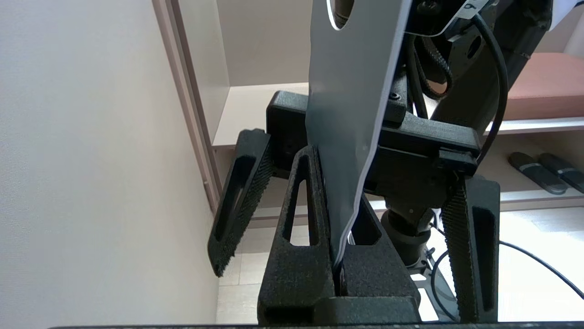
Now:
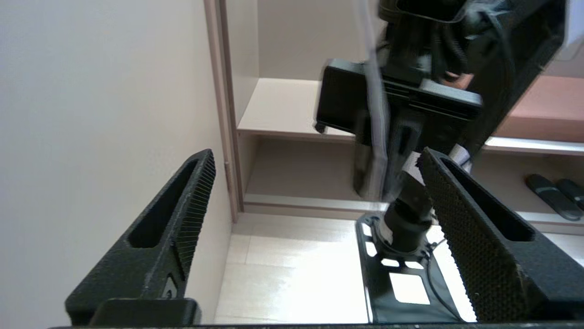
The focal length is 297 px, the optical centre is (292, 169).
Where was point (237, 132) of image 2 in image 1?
[213, 149]
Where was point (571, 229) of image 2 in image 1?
[557, 203]
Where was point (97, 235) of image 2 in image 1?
[51, 313]
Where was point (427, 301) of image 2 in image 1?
[434, 317]
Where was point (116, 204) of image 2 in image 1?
[74, 269]
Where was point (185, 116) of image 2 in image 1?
[149, 146]
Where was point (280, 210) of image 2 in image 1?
[268, 222]
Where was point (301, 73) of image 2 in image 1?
[275, 78]
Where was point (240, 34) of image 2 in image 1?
[203, 46]
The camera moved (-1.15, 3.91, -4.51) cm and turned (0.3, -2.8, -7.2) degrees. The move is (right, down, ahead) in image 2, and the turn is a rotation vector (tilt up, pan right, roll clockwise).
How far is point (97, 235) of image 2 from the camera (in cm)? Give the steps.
Same point in image 1: (51, 313)
Lens distortion: small
Without the rotation = (51, 313) rotated by (-0.3, 2.8, 7.2) degrees = (58, 280)
Disparity in y = 280 − 235 = 45 px
Pixels from centre = 280 − 169 = 111 px
Depth = (focal length × move down − pixels from centre × move ahead) / disparity = (297 × 3.91 − 111 × (-4.51)) / 45 = (1161.27 − (-500.61)) / 45 = 1661.88 / 45 = 36.9 cm
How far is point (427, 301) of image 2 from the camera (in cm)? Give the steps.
Same point in image 1: (434, 317)
Lens distortion: small
Without the rotation = (434, 317) rotated by (-0.3, 2.8, 7.2) degrees = (432, 340)
Disparity in y = 340 − 301 = 39 px
Pixels from centre = 340 − 169 = 171 px
Depth = (focal length × move down − pixels from centre × move ahead) / disparity = (297 × 3.91 − 171 × (-4.51)) / 39 = (1161.27 − (-771.21)) / 39 = 1932.48 / 39 = 49.6 cm
